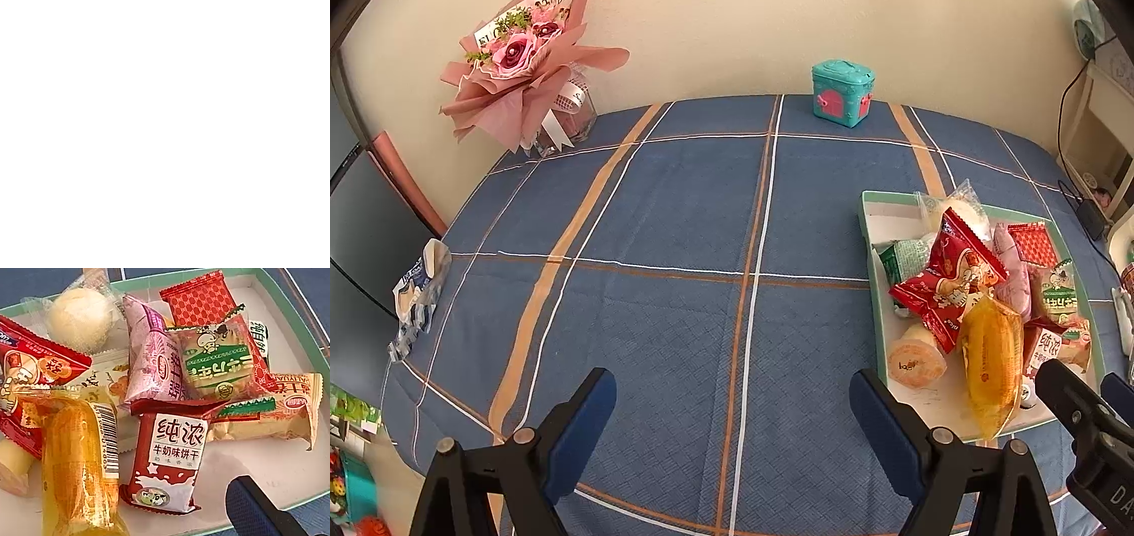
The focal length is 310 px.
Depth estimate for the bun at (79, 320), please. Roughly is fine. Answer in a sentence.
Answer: The range from the camera to the bun at (79, 320) is 0.24 m.
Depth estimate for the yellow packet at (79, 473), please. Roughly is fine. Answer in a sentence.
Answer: From the viewpoint of this photo, the yellow packet at (79, 473) is 0.17 m away.
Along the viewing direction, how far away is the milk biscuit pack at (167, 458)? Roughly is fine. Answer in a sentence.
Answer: The range from the camera to the milk biscuit pack at (167, 458) is 0.19 m.
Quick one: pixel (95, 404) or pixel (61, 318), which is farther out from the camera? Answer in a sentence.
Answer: Of pixel (61, 318) and pixel (95, 404), the more distant from the viewpoint is pixel (61, 318).
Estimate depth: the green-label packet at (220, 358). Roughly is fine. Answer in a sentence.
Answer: The green-label packet at (220, 358) appears at a camera distance of 0.21 m.
